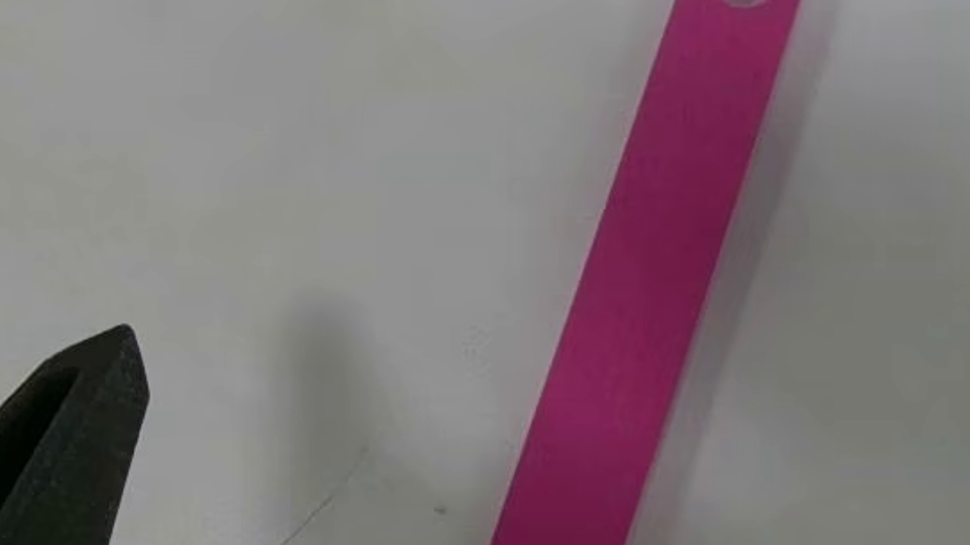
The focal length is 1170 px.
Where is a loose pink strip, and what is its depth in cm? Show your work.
Location: (620, 351)
Edge pixels: (563, 330), (685, 371)
Apparent size = sqrt((685 - 563)^2 + (371 - 330)^2) = 129 px
True size: about 1.8 cm
Depth = focal length * true size / apparent size = 1170 * 1.8 / 129 = 16.3 cm
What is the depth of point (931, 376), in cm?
17.0
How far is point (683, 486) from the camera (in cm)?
17.0
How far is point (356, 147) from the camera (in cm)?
18.2
